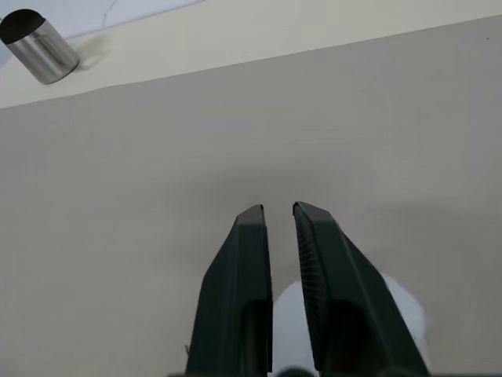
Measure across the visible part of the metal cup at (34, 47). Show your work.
True size ≈ 6.0 cm
Edge pixels: (20, 61), (54, 29)
Size in the image = √((54 - 20)² + (61 - 29)²) = 47 px
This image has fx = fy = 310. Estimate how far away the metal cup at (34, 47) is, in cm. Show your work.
Distance = focal length × true size / size in the image = 310 × 6.0 / 47 = 39.6 cm
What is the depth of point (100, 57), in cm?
43.7
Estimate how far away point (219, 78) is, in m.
0.308
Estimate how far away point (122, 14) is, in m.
0.460
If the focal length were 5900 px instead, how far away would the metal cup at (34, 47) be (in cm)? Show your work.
Distance = focal length × true size / size in the image = 5900 × 6.0 / 47 = 753.2 cm
